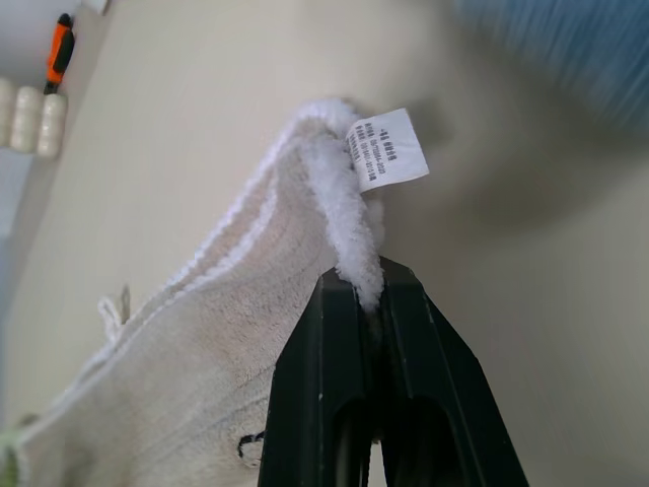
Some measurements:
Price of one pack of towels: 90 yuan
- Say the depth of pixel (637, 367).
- Approx. 7.9 cm.
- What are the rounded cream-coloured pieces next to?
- The orange and black tool
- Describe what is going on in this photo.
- A dark gripper is pinching the edge of a pale, fuzzy cloth over a light-coloured surface. An orange and black tool and some rounded cream-coloured pieces are near the upper left corner. A blurry blue object is in the upper right.
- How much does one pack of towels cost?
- One pack of towels costs 90 yuan.
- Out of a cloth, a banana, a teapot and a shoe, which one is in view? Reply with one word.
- Cloth
